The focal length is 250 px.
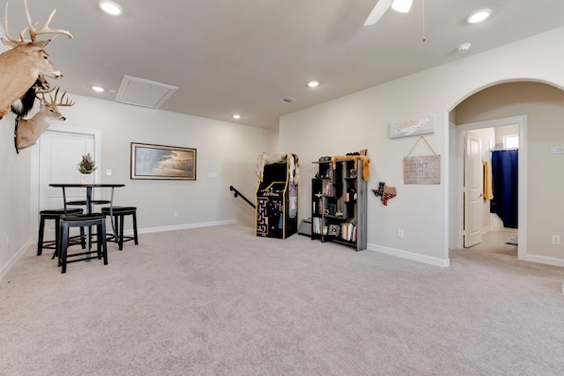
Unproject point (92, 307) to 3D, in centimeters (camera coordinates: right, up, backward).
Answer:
(-156, -97, -202)

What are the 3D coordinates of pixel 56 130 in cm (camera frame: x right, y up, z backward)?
(-382, 98, -410)

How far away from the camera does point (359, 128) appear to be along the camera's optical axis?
4134 millimetres

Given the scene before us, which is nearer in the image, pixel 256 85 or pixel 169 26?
pixel 169 26

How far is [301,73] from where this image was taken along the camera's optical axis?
11.2ft

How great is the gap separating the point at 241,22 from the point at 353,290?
2.78m

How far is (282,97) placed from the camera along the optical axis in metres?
4.37

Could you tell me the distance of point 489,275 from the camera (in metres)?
2.95

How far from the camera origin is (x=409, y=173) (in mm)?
3512

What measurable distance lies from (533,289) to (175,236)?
16.3ft

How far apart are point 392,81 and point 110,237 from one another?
522cm

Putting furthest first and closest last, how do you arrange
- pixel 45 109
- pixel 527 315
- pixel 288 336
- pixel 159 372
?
pixel 45 109, pixel 527 315, pixel 288 336, pixel 159 372

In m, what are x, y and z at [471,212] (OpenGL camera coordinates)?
(3.26, -0.42, -4.39)

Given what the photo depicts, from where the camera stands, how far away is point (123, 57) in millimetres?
2934

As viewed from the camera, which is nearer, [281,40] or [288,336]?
[288,336]

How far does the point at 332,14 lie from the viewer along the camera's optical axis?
2.21 meters

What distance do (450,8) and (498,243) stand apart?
4.26m

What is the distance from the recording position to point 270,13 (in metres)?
2.20

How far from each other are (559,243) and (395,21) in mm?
3552

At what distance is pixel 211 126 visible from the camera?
5880 mm

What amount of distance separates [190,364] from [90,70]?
3.79m

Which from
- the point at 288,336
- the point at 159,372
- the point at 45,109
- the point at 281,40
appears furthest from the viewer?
the point at 45,109

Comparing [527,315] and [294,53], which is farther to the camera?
[294,53]
